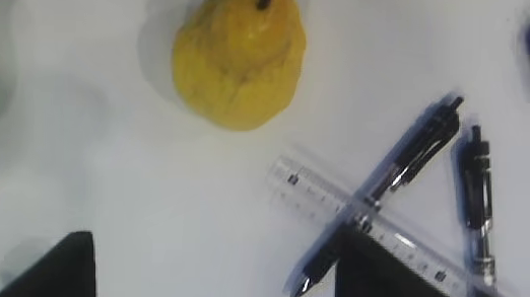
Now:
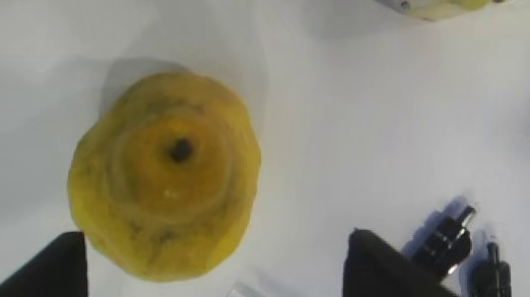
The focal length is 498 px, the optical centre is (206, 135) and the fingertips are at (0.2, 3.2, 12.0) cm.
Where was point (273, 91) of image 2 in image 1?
[313, 7]
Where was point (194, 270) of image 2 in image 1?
[258, 114]
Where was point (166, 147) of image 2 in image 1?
[253, 0]
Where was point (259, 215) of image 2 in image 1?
[301, 99]
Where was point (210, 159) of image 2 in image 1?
[282, 8]
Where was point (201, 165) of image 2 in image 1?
[275, 13]
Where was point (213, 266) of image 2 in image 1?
[270, 116]
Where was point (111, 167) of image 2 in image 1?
[211, 26]
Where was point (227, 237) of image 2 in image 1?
[282, 91]
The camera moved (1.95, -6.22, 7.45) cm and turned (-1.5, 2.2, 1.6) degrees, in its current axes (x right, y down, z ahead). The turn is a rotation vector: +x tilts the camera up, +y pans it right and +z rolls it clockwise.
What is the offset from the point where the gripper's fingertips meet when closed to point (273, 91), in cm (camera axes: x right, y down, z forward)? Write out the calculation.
Match in image 1: (313, 7)
Lens distortion: small
With the camera's turn undone = (313, 7) rotated by (1.5, -2.2, -1.6) degrees = (290, -9)
Parallax in y = -9 - 91 = -100 px
Pixels from centre = -9 - 135 = -144 px
Depth = (focal length * move down - pixels from centre * move ahead) / parallax = (498 * (-6.22) - (-144) * 7.45) / (-100) = (-3097.56 - (-1072.8)) / (-100) = -2024.76 / (-100) = 20.2 cm
Right of the camera = (x - centre x) * depth / focal length = (273 - 206) * 20.2 / 498 = 2.7 cm
Down from the camera = (y - centre y) * depth / focal length = (91 - 135) * 20.2 / 498 = -1.8 cm
From the fingertips = (right, down, depth) - fingertips = (2.7, -1.8, 20.2) - (0.2, 3.2, 12.0) = (2.5, -5.0, 8.2) cm
Between the fingers? no
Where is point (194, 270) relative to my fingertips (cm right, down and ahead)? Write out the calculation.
Match in image 1: (258, 114)
Lens distortion: small
With the camera's turn undone = (258, 114) rotated by (1.5, -2.2, -1.6) degrees = (238, 100)
Parallax in y = 100 - 270 = -170 px
Pixels from centre = 100 - 135 = -35 px
Depth = (focal length * move down - pixels from centre * move ahead) / parallax = (498 * (-6.22) - (-35) * 7.45) / (-170) = (-3097.56 - (-260.75)) / (-170) = -2836.81 / (-170) = 16.7 cm
Right of the camera = (x - centre x) * depth / focal length = (194 - 206) * 16.7 / 498 = -0.4 cm
Down from the camera = (y - centre y) * depth / focal length = (270 - 135) * 16.7 / 498 = 4.5 cm
From the fingertips = (right, down, depth) - fingertips = (-0.4, 4.5, 16.7) - (0.2, 3.2, 12.0) = (-0.6, 1.3, 4.7) cm
Between the fingers? no
